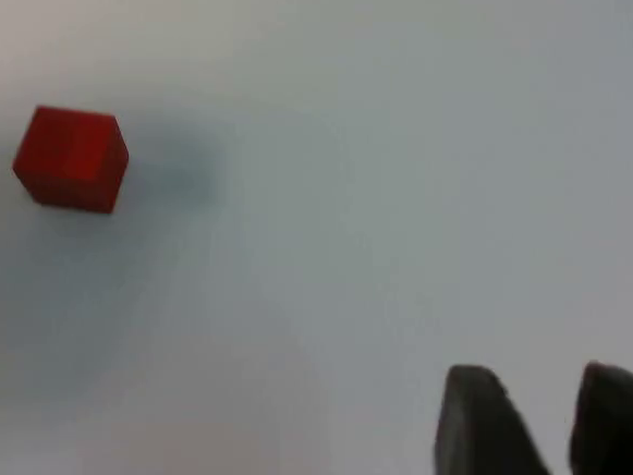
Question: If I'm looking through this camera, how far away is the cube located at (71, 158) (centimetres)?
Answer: Roughly 39.2 centimetres.

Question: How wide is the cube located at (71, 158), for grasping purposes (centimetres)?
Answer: The cube located at (71, 158): about 6.7 centimetres.

